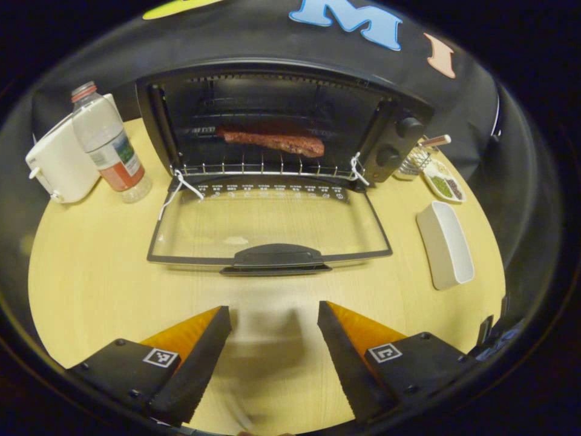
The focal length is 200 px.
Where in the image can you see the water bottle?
(107, 145)

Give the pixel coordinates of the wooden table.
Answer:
(92,284)

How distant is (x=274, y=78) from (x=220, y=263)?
0.21m

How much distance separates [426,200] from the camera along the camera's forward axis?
32.6 centimetres

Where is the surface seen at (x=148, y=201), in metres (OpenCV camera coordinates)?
(-0.214, -0.029, 0.236)

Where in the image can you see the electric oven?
(279, 121)

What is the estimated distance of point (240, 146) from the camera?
0.22 metres

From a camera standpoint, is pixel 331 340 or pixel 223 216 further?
pixel 223 216

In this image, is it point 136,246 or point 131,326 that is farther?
point 136,246

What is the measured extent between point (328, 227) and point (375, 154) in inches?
5.14

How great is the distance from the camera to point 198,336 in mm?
85

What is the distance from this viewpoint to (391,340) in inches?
2.99

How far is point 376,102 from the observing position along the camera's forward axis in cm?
17.2

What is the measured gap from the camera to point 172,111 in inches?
6.00

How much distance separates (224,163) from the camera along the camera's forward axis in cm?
22.7

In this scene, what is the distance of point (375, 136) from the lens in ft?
0.69

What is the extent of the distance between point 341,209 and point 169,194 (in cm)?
22.7

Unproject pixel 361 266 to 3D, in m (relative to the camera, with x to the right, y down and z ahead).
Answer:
(0.091, 0.069, 0.227)

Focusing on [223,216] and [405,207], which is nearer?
[223,216]

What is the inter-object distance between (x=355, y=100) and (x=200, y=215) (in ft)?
0.81

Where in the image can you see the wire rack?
[261, 166]

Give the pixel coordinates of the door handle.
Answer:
(276, 257)
